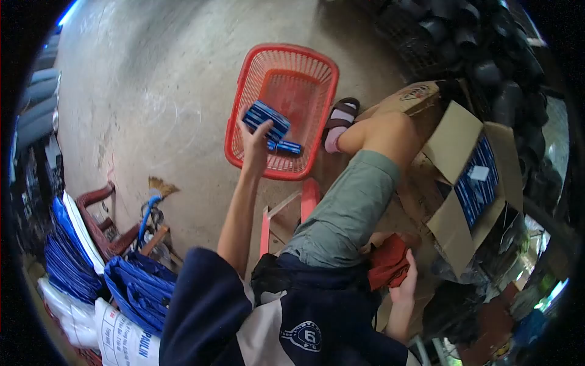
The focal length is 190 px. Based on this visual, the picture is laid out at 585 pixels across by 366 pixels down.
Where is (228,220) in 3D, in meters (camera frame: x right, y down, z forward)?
(-0.143, 0.070, 0.373)

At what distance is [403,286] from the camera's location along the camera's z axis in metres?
0.333

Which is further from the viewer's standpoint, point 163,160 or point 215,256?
point 163,160

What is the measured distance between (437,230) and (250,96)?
0.737 meters

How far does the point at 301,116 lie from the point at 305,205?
0.384 metres

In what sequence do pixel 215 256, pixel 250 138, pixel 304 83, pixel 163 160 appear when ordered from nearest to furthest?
1. pixel 215 256
2. pixel 250 138
3. pixel 304 83
4. pixel 163 160

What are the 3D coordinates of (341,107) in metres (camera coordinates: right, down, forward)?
(0.196, -0.343, 0.743)

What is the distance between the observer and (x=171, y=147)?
83.5 cm

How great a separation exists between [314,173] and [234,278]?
0.664 m

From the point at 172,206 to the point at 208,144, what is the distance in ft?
1.589

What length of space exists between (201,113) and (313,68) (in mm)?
629

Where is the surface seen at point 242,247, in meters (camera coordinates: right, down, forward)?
(-0.112, 0.126, 0.365)

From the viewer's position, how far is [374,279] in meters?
0.381

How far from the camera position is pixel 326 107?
1.839 ft

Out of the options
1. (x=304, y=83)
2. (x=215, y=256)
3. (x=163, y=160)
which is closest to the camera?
(x=215, y=256)

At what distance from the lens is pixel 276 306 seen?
228mm

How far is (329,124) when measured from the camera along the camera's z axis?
30.19 inches

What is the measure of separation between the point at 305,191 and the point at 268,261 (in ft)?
1.256

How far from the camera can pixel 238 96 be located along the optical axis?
54.4cm

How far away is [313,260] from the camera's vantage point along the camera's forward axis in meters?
0.358

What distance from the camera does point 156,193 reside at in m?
0.906
